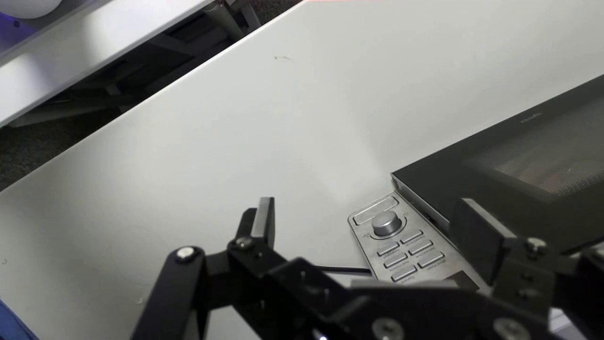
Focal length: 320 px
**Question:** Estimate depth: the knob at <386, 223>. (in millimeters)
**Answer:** Roughly 359 mm

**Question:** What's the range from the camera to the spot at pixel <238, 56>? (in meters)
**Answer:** Roughly 0.397 m

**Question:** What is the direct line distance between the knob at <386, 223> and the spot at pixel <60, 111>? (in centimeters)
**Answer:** Roughly 75.3 cm

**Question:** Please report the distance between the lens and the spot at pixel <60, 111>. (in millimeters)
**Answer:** Roughly 726 mm

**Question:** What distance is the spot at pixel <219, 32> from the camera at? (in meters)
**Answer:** Roughly 1.130 m

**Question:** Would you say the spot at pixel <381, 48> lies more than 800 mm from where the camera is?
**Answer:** No

